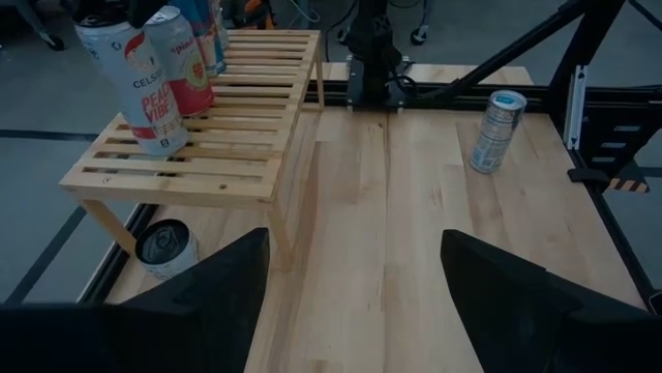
Lining the jaws up with the dark-lidded can near (118, 45) requires a translation of 0.21 m left and 0.08 m up.
Measured along the approach axis, the fingertips are short of the dark-lidded can near (118, 45) by 0.23 m.
